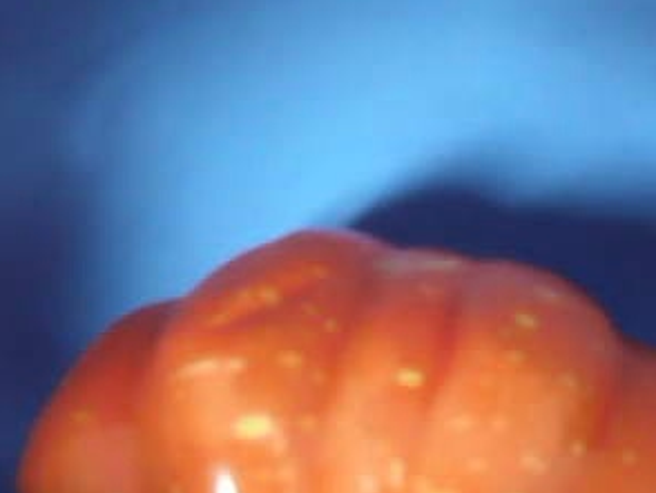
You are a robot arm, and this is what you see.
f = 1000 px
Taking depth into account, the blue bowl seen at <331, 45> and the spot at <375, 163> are 16 mm apart.
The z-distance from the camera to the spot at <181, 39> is 111 mm.
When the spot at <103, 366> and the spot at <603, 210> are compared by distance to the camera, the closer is the spot at <103, 366>.
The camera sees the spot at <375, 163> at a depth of 126 mm.
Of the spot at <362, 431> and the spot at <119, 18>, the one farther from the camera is the spot at <119, 18>.
